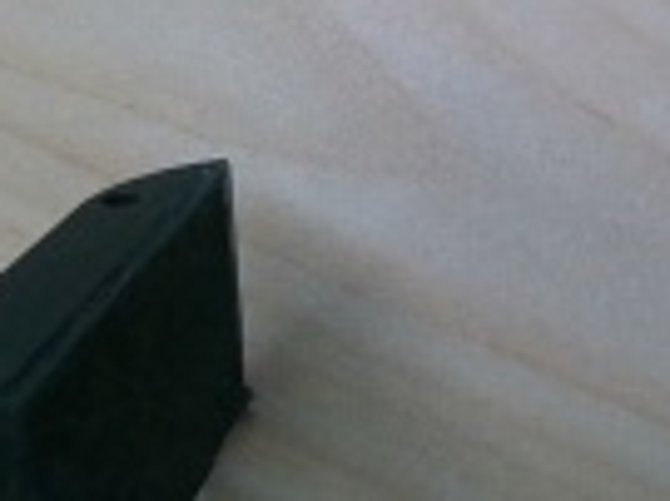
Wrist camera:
what depth is pixel (578,62) at
[cm] Answer: 11.6
what depth is pixel (652,394) at
[cm] Answer: 10.0
what depth is pixel (126,210) at
[cm] Answer: 8.2
what depth is pixel (632,255) at
[cm] Answer: 10.6
what depth is pixel (573,171) at
[cm] Answer: 11.0
what depth is pixel (578,126) at
[cm] Answer: 11.2
Tell me how far into the scene pixel (464,171) sits, measured from the camera. [cm] Answer: 11.3
